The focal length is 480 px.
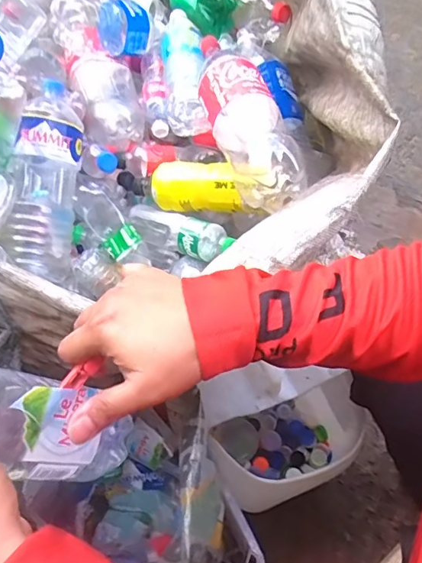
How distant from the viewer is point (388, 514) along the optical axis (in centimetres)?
88.0

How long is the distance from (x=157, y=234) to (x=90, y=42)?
0.347 meters

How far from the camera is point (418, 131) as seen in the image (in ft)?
4.871

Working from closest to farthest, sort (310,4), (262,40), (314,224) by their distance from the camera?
(314,224) → (310,4) → (262,40)

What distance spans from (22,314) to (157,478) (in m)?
0.369

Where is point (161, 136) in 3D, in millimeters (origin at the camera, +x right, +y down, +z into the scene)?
(-86, -253, 851)

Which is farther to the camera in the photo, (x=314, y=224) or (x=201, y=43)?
(x=201, y=43)

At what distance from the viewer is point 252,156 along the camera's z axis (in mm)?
660

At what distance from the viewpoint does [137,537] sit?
2.181 feet

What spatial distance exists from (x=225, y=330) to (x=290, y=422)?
28.75 inches

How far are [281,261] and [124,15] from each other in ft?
1.890

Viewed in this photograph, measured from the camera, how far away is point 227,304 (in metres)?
0.300

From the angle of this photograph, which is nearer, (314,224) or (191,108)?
(314,224)

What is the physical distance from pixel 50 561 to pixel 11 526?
0.027 m

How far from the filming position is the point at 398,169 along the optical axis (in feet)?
4.604

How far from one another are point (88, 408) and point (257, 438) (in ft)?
2.402

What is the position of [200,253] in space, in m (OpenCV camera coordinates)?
(-0.016, -0.043, 0.743)

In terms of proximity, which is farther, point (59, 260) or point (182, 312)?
point (59, 260)

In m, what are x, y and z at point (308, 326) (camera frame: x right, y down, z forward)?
(0.063, 0.029, 0.302)

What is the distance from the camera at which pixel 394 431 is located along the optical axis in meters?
0.538

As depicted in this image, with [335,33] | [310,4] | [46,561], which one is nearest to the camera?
[46,561]

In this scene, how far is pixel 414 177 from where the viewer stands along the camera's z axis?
1376mm

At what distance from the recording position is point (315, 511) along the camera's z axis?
887 millimetres
